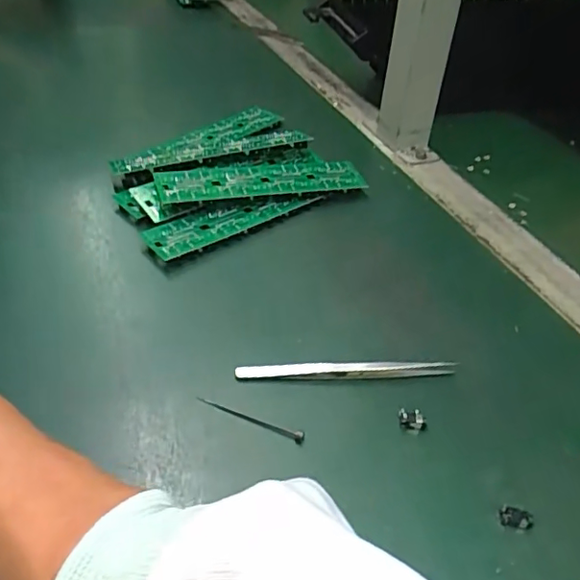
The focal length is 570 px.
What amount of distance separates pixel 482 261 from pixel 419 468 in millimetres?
202

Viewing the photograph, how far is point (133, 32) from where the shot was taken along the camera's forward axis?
0.85 meters

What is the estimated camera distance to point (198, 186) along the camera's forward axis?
46.3 centimetres

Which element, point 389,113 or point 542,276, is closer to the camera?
point 542,276

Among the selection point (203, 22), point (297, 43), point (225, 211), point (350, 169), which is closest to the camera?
point (225, 211)

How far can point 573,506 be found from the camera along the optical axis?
29.8 centimetres

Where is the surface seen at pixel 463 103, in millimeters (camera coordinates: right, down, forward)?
(246, -265, 806)

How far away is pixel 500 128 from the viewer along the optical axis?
656 millimetres

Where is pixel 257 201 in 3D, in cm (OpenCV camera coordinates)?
(-2.7, -7.4, 47.1)

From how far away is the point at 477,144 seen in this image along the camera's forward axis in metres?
0.66

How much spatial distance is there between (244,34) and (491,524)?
77.9 centimetres

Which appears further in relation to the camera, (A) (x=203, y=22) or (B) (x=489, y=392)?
(A) (x=203, y=22)

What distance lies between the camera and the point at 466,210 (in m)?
0.50

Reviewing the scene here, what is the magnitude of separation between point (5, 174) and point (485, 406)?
1108 mm

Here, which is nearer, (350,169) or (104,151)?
(350,169)

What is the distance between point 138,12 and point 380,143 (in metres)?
0.59

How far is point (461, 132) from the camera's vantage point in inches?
26.07

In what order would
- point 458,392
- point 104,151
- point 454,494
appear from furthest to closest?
point 104,151 → point 458,392 → point 454,494

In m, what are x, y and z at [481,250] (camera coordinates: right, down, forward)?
(0.156, -0.032, 0.463)

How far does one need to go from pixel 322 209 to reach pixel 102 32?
53.8 cm

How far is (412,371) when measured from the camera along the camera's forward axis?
1.156ft

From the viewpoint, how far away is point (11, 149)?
1097 millimetres

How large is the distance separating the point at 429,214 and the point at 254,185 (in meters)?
0.16
